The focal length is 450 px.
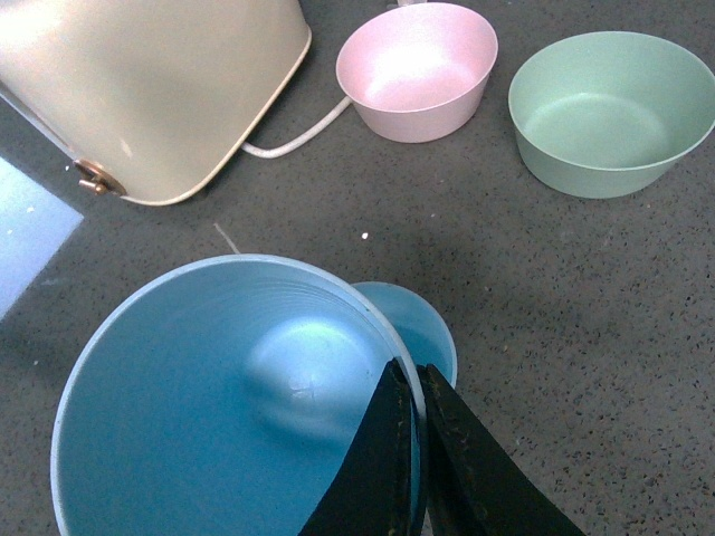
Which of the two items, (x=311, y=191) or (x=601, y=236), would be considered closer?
(x=601, y=236)

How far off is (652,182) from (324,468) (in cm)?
26.7

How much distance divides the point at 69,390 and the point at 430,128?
28.1cm

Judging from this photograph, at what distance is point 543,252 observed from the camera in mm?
281

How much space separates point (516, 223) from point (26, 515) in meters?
0.368

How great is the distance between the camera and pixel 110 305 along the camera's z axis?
1.116ft

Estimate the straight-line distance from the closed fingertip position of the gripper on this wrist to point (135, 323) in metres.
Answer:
0.062

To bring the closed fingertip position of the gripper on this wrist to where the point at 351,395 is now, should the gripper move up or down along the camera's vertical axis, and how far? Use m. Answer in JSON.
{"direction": "down", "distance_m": 0.018}

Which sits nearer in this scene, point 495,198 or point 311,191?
point 495,198

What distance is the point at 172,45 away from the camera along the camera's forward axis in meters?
0.284

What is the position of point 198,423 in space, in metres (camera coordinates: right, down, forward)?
(-0.048, 0.045, 0.133)

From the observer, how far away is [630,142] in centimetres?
29.8

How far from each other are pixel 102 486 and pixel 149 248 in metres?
0.286

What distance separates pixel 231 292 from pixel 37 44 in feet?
0.732

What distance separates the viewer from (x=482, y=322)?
0.270 metres

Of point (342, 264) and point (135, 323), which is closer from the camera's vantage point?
point (135, 323)

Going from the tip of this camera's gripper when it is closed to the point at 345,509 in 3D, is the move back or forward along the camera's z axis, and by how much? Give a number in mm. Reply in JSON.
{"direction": "back", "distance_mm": 41}

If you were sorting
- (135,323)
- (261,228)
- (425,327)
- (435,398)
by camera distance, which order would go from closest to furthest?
1. (435,398)
2. (135,323)
3. (425,327)
4. (261,228)

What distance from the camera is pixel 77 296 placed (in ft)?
1.154

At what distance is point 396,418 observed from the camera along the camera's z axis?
0.255 ft

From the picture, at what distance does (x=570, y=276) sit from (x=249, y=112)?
267mm

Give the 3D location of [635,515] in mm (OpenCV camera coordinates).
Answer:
(133, 117, 212)

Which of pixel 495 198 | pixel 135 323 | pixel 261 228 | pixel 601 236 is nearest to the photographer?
pixel 135 323

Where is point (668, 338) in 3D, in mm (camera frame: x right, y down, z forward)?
(172, 36, 244)

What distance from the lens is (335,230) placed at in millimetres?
323

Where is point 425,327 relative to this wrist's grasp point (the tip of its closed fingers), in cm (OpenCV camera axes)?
(2.1, 0.1, 9.4)

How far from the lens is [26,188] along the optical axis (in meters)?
0.424
